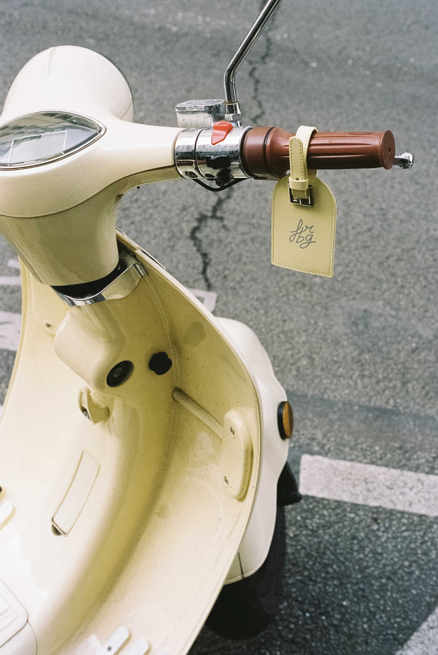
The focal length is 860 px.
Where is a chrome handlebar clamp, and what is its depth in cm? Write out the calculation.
Pixel: (210, 155)
Edges: (175, 152), (241, 159)
Size in the image = sqrt((241 - 175)^2 + (159 - 152)^2) = 66 px
Actual size: about 5.6 cm
Depth = focal length * actual size / size in the image = 860 * 5.6 / 66 = 73.0 cm
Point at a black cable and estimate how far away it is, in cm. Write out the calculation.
Pixel: (219, 188)
Edges: (193, 181), (247, 179)
Size in the image = sqrt((247 - 193)^2 + (181 - 179)^2) = 54 px
Actual size: about 4.7 cm
Depth = focal length * actual size / size in the image = 860 * 4.7 / 54 = 74.9 cm
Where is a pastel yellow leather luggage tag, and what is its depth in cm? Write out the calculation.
Pixel: (303, 215)
Edges: (299, 128), (305, 272)
Size in the image = sqrt((305 - 299)^2 + (272 - 128)^2) = 144 px
Actual size: about 12.4 cm
Depth = focal length * actual size / size in the image = 860 * 12.4 / 144 = 74.1 cm
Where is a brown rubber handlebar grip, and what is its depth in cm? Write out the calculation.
Pixel: (319, 150)
Edges: (242, 153), (394, 149)
Size in the image = sqrt((394 - 242)^2 + (153 - 149)^2) = 152 px
Actual size: about 12.1 cm
Depth = focal length * actual size / size in the image = 860 * 12.1 / 152 = 68.5 cm
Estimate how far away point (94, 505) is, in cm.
95.4
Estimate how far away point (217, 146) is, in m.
0.719
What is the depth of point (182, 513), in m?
0.963
